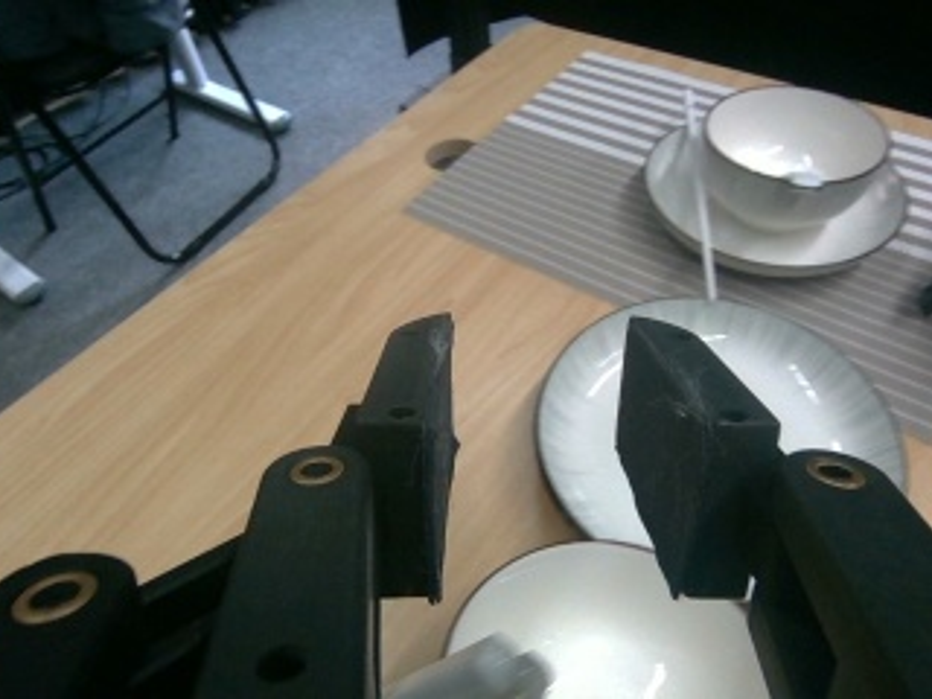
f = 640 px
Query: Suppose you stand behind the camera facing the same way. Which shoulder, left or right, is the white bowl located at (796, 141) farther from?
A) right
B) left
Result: B
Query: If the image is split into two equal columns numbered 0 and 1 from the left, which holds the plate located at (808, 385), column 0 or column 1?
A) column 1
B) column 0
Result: A
